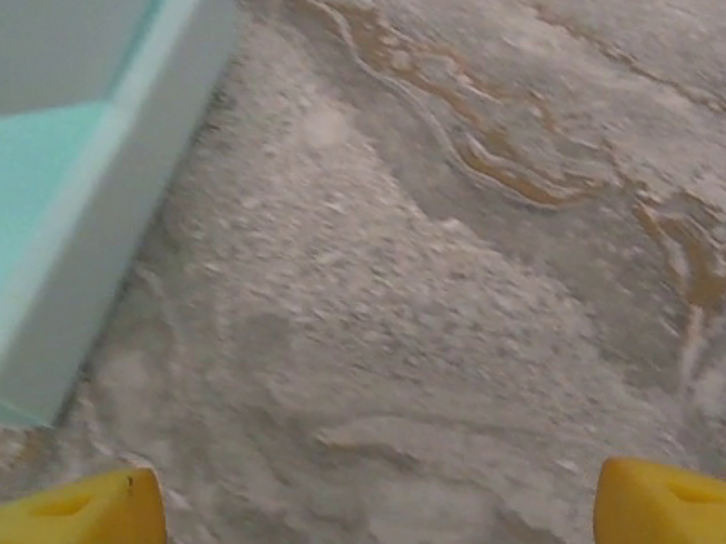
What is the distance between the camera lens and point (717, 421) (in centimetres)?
15.1

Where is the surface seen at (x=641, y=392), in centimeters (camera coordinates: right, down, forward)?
(6.0, 2.6, 15.3)

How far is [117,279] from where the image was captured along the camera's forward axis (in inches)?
6.00

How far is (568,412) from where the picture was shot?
0.496ft

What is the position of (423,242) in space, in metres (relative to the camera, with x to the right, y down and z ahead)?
(0.014, -0.007, 0.164)

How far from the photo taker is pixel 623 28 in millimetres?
190

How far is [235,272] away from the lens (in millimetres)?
160

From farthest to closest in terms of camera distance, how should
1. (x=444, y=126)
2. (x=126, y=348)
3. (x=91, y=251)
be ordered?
(x=444, y=126), (x=126, y=348), (x=91, y=251)

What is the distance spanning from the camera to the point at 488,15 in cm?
19.0

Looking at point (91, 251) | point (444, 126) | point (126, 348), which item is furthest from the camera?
point (444, 126)

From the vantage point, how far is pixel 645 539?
0.264 ft

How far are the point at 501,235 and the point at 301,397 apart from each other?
0.06m

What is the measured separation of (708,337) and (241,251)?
0.11 meters

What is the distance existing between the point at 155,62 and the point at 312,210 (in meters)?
0.05

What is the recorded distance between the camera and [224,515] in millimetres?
141

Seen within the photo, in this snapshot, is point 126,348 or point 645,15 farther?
point 645,15

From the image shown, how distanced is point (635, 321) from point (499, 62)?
7.5cm

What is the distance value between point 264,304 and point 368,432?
0.04 metres

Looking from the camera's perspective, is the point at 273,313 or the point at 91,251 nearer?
the point at 91,251

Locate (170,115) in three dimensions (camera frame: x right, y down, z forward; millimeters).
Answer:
(-40, -32, 145)

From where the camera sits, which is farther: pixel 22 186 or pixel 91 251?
pixel 22 186

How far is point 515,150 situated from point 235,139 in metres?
0.07

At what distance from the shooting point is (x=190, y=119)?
159mm
